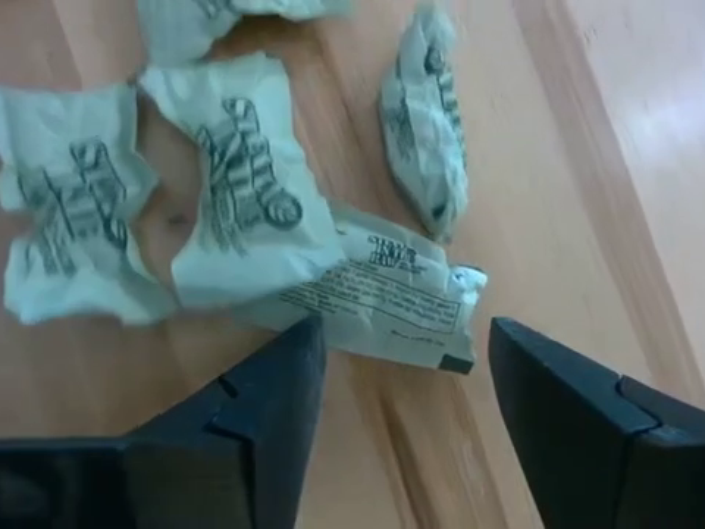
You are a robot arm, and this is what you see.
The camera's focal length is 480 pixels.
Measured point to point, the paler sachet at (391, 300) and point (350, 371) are 1.9 centimetres apart.
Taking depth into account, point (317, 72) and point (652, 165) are 9.8 centimetres apart.
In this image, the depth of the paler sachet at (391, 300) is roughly 10.4 centimetres.
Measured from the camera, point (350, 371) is 10.8 centimetres away.
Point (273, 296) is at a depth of 10.0 centimetres.
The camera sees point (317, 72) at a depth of 11.3 centimetres.
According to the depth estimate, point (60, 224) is 9.1 centimetres from the camera.
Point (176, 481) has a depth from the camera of 4.1 centimetres.
